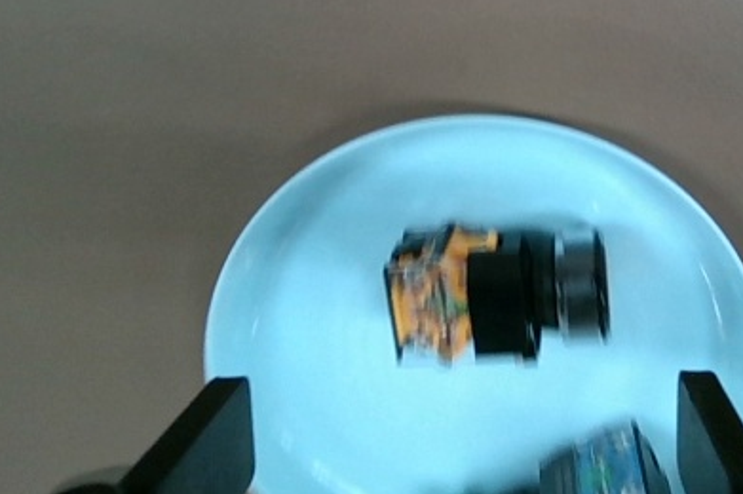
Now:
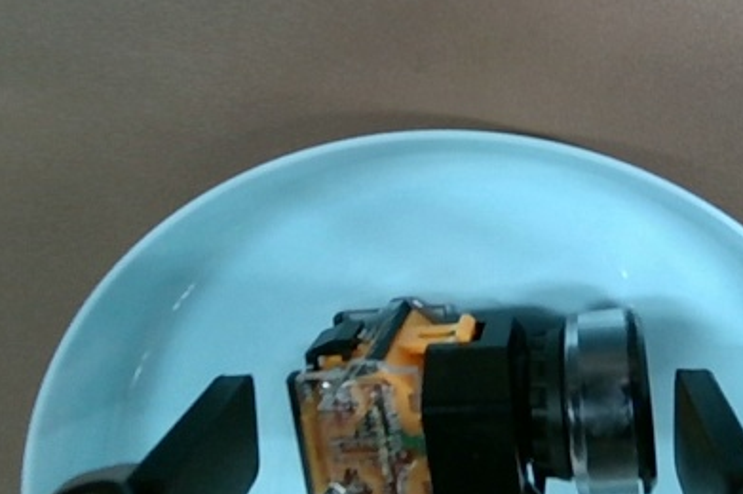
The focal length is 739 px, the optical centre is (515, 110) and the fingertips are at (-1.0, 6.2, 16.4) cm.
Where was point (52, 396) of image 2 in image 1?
[222, 288]
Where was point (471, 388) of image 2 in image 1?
[497, 275]
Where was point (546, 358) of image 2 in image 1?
[543, 259]
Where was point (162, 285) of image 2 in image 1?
[289, 216]
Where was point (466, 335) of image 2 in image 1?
[492, 246]
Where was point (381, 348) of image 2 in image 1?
[439, 252]
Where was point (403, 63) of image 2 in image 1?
[449, 67]
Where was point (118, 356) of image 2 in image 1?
[260, 262]
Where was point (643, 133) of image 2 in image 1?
[610, 114]
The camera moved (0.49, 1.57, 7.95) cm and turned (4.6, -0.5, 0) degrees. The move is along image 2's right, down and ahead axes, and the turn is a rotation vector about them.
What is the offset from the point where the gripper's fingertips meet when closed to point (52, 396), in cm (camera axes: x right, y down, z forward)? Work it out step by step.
Match in image 1: (222, 288)
Lens distortion: small
With the camera's turn undone = (222, 288) rotated by (-4.6, 0.5, 0) degrees = (223, 351)
Shift in x = 223 - 52 = 171 px
Pixels from centre = 223 - 515 = -292 px
Depth = (focal length · move right - pixels from centre · move ahead) / shift = (739 · 0.49 - (-292) · 7.95) / 171 = (362.11 - (-2321.4)) / 171 = 2683.51 / 171 = 15.7 cm
Right of the camera ≈ -10.0 cm
Down from the camera ≈ 6.1 cm
From the fingertips = (right, down, depth) - fingertips = (-10.0, 6.1, 15.7) - (-1.0, 6.2, 16.4) = (-9.0, -0.1, -0.7) cm
Is that point where the fingertips would close? no
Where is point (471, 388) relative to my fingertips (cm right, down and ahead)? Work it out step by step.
Match in image 1: (497, 275)
Lens distortion: small
With the camera's turn undone = (497, 275) rotated by (-4.6, 0.5, 0) degrees = (503, 339)
Shift in y = 339 - 388 = -49 px
Pixels from centre = 339 - 110 = 229 px
Depth = (focal length · move down - pixels from centre · move ahead) / shift = (739 · 1.57 - 229 · 7.95) / (-49) = (1160.23 - 1820.55) / (-49) = -660.32 / (-49) = 13.5 cm
Right of the camera = (x - centre x) · depth / focal length = (471 - 515) · 13.5 / 739 = -0.8 cm
Down from the camera = (y - centre y) · depth / focal length = (388 - 110) · 13.5 / 739 = 5.1 cm
From the fingertips = (right, down, depth) - fingertips = (-0.8, 5.1, 13.5) - (-1.0, 6.2, 16.4) = (0.2, -1.1, -2.9) cm
Is that point where the fingertips would close? maybe
